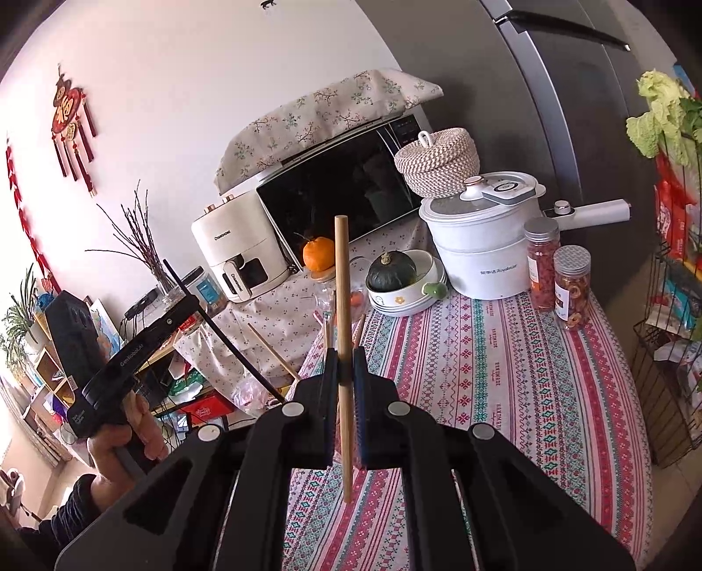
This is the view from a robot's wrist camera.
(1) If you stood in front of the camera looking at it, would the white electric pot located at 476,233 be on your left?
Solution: Yes
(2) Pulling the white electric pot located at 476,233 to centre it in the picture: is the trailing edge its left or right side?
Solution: Right
